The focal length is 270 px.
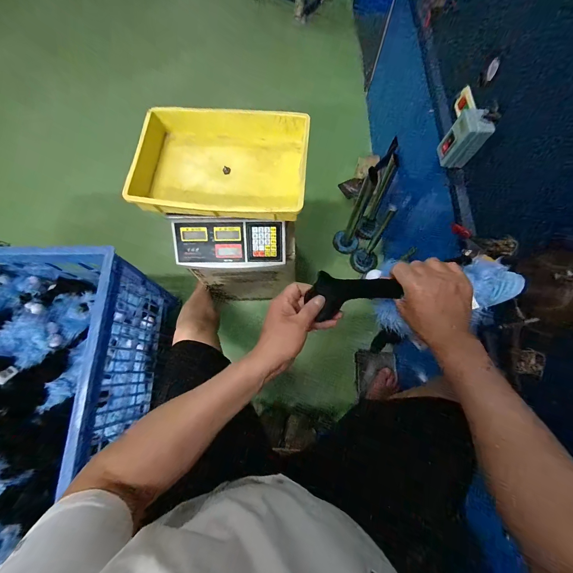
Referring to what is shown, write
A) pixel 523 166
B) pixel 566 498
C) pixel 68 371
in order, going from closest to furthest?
pixel 566 498, pixel 523 166, pixel 68 371

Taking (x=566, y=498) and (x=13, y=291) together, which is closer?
(x=566, y=498)

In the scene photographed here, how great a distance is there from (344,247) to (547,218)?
2.205 feet

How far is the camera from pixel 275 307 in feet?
1.247

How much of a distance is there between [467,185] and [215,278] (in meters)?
0.690

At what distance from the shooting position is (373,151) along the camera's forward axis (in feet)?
3.730

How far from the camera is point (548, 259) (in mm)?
405

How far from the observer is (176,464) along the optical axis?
0.328m

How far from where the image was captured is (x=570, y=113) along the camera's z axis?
413 mm

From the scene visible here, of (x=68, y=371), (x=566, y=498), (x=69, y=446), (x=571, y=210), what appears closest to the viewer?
(x=566, y=498)

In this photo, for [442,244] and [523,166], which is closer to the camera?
[523,166]

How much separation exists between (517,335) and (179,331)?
2.101ft

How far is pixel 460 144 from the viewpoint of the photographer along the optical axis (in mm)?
541

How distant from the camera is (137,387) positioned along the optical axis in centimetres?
77.1

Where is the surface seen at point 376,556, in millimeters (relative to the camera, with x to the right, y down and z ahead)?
(92, 277, 274)

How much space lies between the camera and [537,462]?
294 mm

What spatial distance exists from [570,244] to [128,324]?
3.157 feet

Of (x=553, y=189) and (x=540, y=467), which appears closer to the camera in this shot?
(x=540, y=467)

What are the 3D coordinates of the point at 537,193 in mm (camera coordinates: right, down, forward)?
(421, -156, 448)

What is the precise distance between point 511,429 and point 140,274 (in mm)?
868

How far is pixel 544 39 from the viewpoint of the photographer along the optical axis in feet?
1.453

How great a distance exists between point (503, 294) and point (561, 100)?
340 mm

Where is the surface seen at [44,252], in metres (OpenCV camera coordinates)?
(-0.689, -0.097, 0.761)
